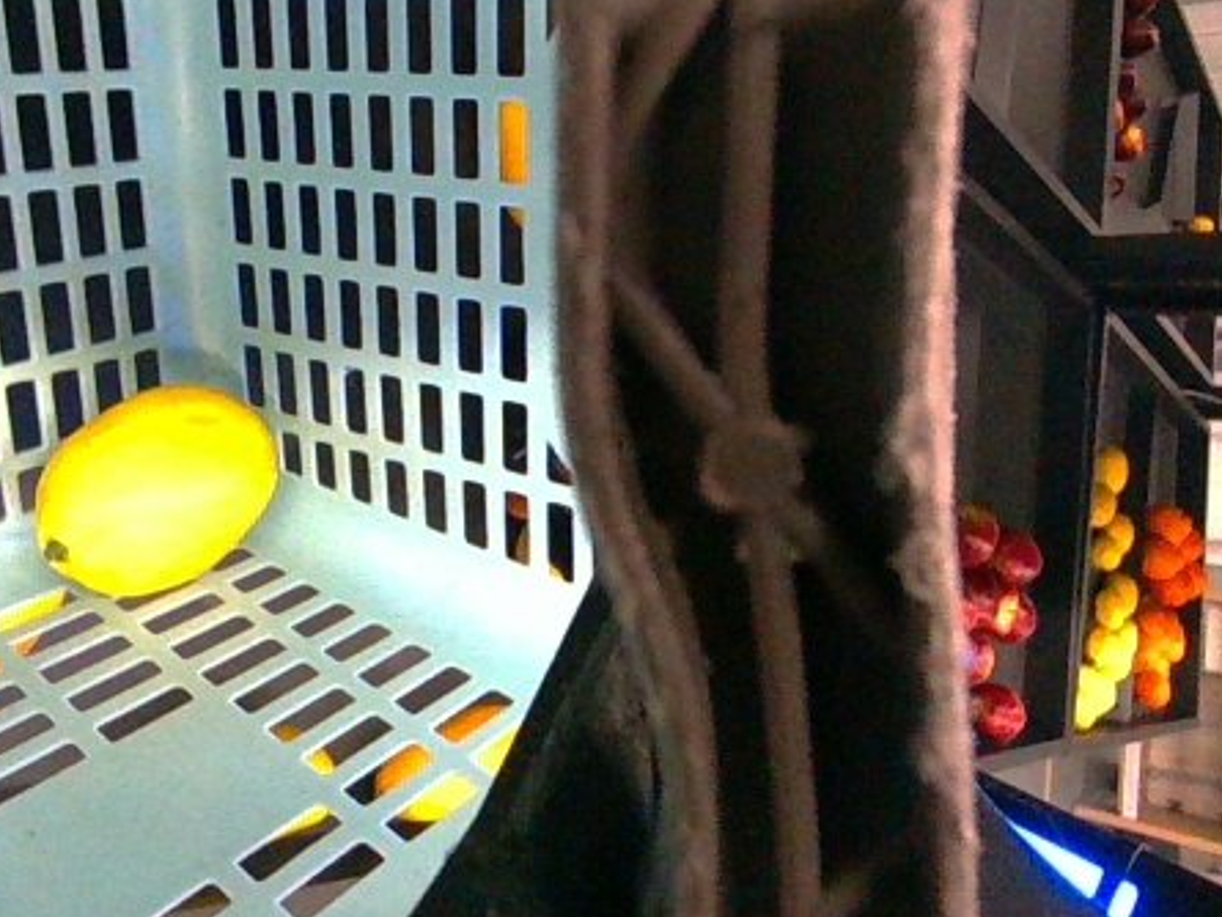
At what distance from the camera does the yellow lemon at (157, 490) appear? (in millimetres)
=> The camera is 314mm from the yellow lemon at (157, 490).
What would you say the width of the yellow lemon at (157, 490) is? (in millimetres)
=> I'd say 71mm.
